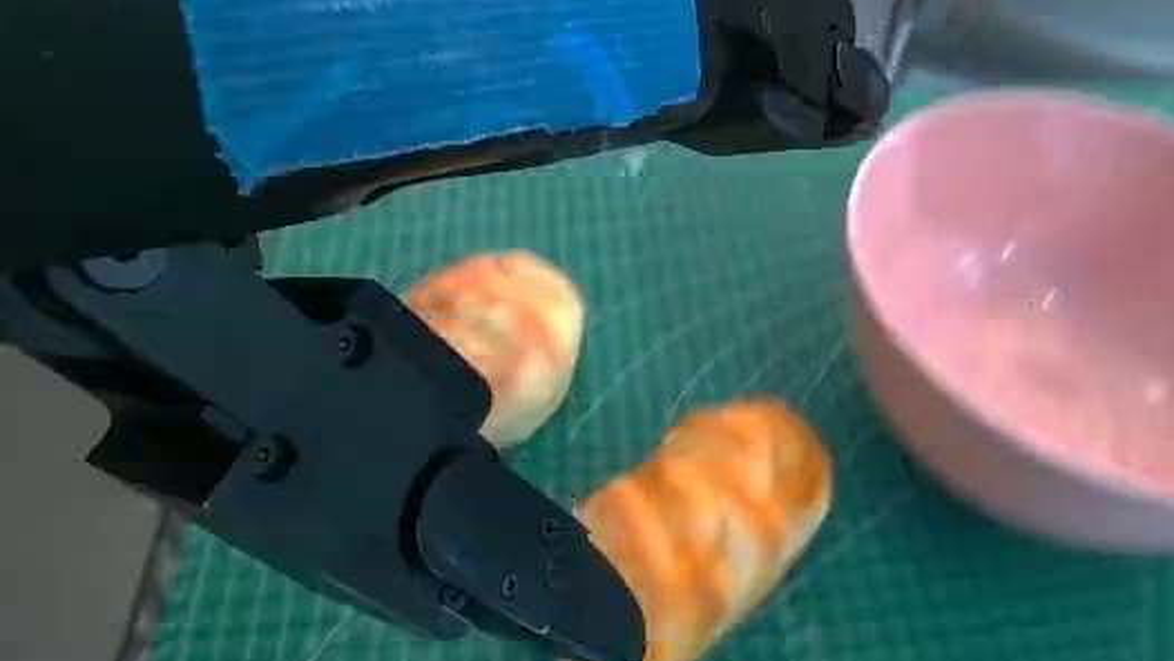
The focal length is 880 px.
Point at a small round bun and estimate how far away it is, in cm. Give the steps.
Pixel: (503, 336)
Endpoints: (470, 257), (557, 406)
Span in the image = √((557 - 470)² + (406 - 257)²) = 173 px
True span ≈ 6.7 cm
Depth = focal length × true span / span in the image = 880 × 6.7 / 173 = 34.1 cm
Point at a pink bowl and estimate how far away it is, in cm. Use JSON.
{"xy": [1132, 365], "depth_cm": 36.5}
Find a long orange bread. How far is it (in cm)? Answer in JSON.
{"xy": [697, 537], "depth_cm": 27.8}
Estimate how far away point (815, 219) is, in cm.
44.0
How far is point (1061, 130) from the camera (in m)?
0.361
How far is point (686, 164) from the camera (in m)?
0.462
